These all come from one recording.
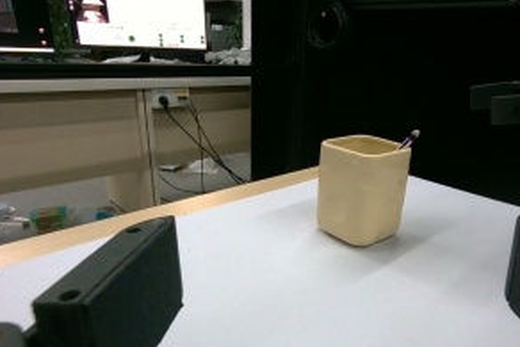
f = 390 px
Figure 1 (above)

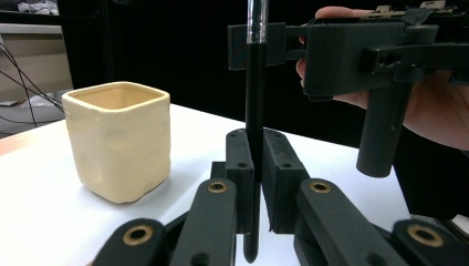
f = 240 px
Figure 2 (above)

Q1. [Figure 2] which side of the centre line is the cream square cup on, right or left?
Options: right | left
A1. left

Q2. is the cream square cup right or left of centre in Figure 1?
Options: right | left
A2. right

